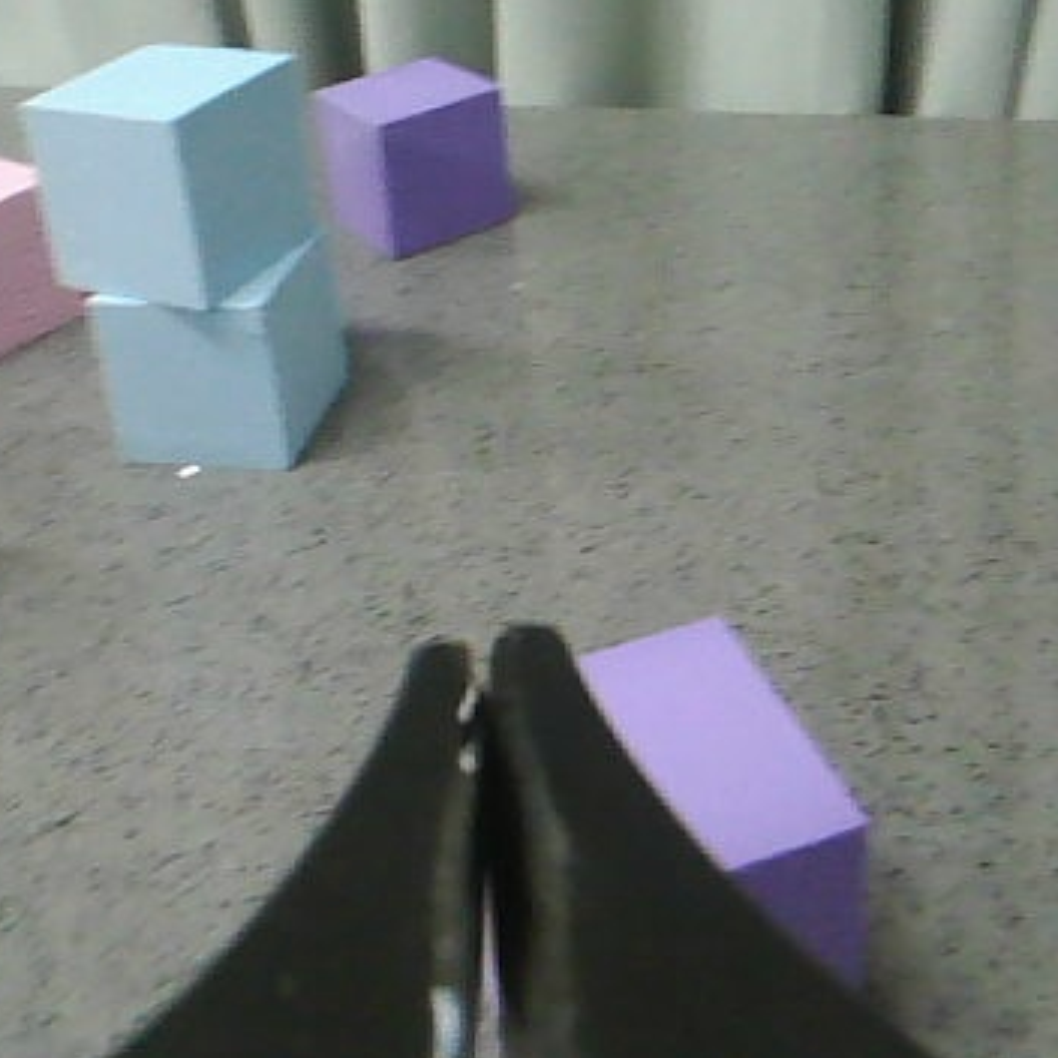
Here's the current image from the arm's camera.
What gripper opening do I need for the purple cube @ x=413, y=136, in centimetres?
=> 7.7 cm, roughly.
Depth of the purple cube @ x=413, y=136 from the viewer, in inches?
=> The depth is 23.5 in.
